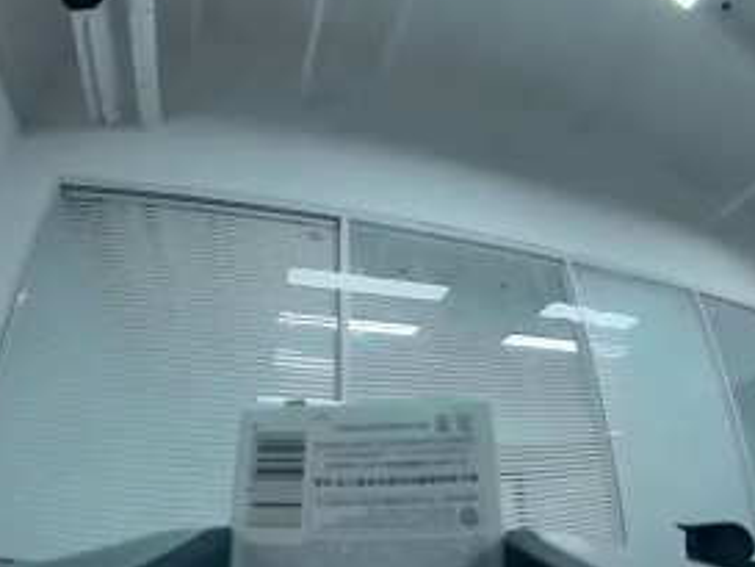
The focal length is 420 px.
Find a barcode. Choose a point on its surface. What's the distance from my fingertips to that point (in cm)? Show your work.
Where the fingertips would meet: at (329, 525), depth ≈ 10.7 cm
Barcode: at (275, 482), depth ≈ 10.5 cm
Forward = object depth − fingertip depth = 10.5 − 10.7 = -0.2 cm
Right of the fingertips ≈ -1.4 cm
Down from the fingertips ≈ -1.2 cm
Total distance = √(forward² + right² + down²) = √((-0.2)² + (-1.4)² + (-1.2)²) = 1.9 cm
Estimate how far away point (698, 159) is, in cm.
265.7
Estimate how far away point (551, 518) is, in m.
1.34
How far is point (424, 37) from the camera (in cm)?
209.3
